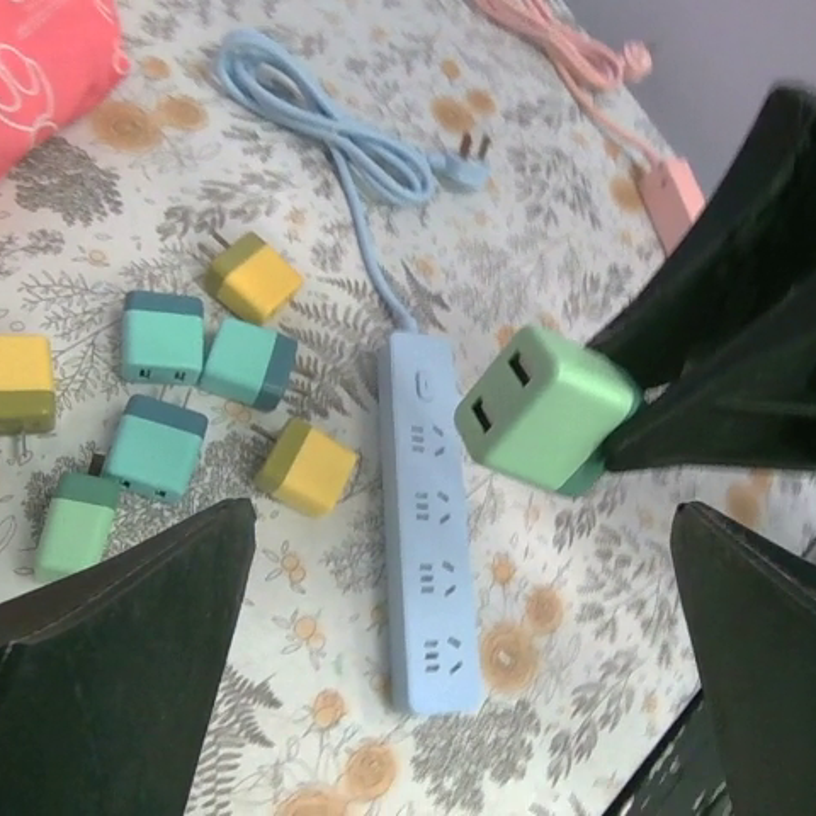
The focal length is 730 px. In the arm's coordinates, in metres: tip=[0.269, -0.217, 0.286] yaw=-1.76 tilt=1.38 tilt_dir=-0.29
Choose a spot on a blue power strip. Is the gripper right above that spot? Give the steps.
Blue power strip: at (430, 510)
Where the gripper would land: (218, 676)
Gap right in the image ≈ 0.101 m
Gap up in the image ≈ 0.097 m
Image right, in the arm's axes = (cos(yaw), sin(yaw)) = (cos(-1.76), sin(-1.76)) = (-0.188, -0.982)
Image up, in the arm's axes = (-sin(yaw), cos(yaw)) = (0.982, -0.188)
Move = gap right · image right + gap up · image up = 0.101 · (-0.188, -0.982) + 0.097 · (0.982, -0.188) = (0.076, -0.117) m
New position = tip + move = (0.269, -0.217) + (0.076, -0.117) = (0.345, -0.334) m
Length of the move = √(0.076² + (-0.117)²) = 0.140 m
Lined up (within 0.02 m)? 0.140 ≥ 0.02, so no
